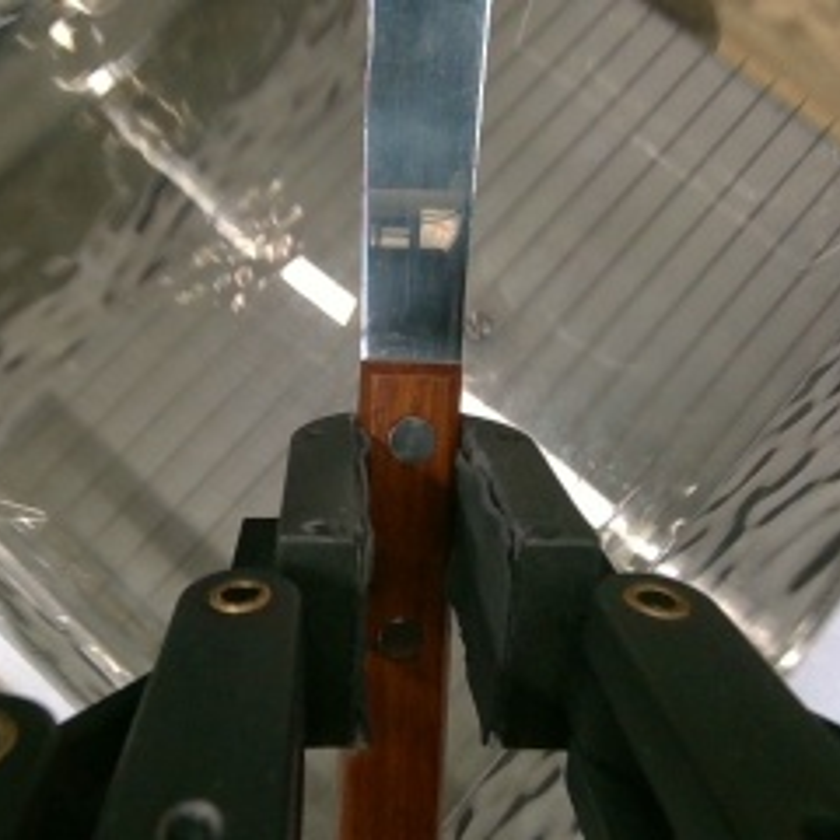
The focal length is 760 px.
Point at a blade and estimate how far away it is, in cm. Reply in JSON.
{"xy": [435, 187], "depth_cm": 8.7}
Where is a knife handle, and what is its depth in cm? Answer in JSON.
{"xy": [407, 393], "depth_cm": 9.3}
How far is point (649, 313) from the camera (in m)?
0.206
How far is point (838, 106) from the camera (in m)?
0.214
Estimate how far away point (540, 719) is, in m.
0.075
